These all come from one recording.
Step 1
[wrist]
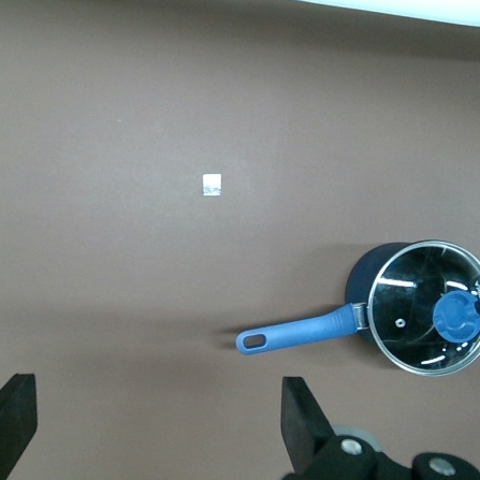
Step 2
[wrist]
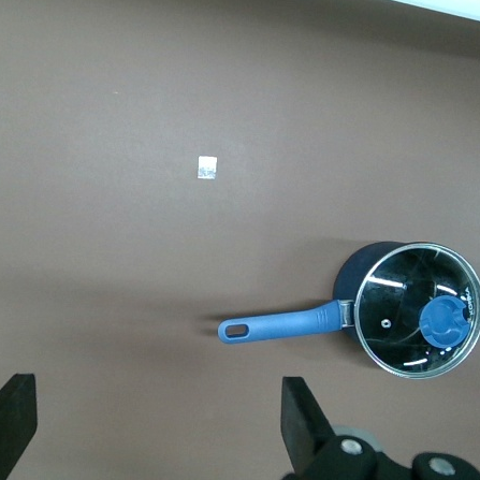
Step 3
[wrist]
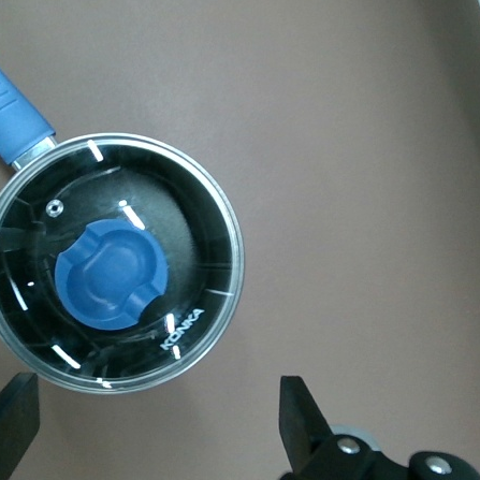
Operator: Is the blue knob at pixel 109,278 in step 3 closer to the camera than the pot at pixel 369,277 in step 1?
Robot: Yes
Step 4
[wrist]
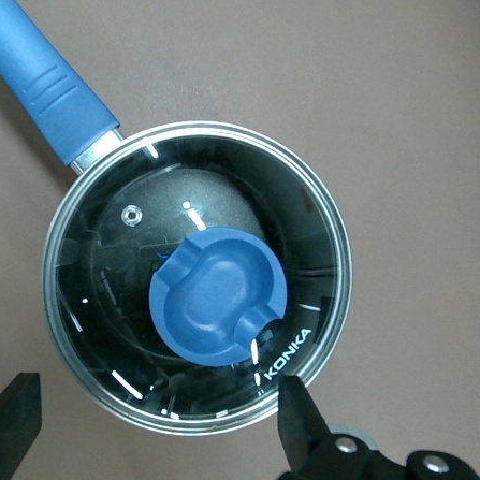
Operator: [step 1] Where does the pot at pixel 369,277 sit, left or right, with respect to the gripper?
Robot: right
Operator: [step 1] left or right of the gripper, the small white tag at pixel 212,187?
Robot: right
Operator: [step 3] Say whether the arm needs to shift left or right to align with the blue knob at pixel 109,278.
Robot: left
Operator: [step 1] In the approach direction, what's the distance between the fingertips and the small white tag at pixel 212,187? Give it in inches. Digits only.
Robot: 17.2
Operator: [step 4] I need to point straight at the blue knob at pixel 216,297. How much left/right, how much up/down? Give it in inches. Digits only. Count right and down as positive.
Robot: 0.9, -1.2
